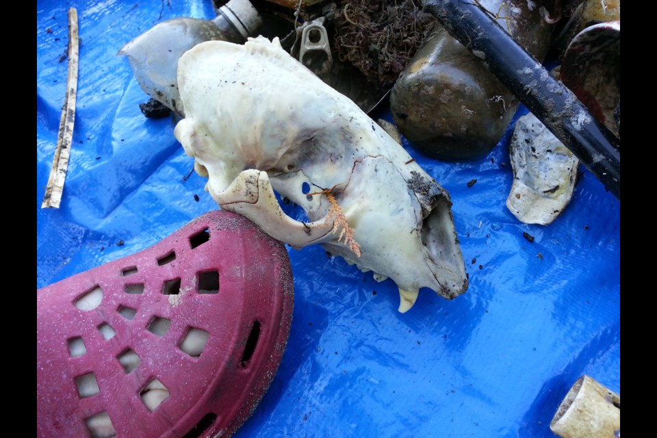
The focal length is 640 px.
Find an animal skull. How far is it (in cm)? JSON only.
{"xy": [320, 157], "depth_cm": 39.0}
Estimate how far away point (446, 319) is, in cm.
43.1
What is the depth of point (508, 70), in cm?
40.0
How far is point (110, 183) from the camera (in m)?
0.52
